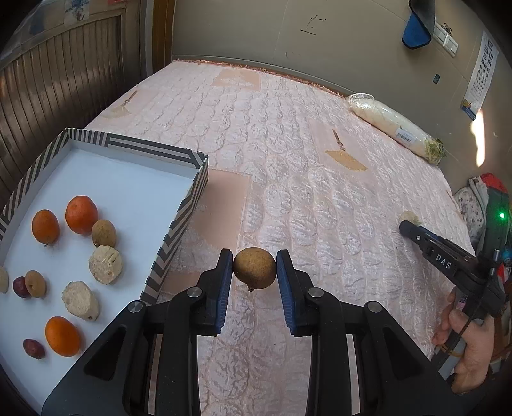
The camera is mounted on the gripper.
Where would you grab the tray at (141, 184), its left or right side, to pull it in toward the middle of the image?
Answer: right
After flipping this image so left swaps with right, is the tray at (141, 184) on the right or left?
Answer: right
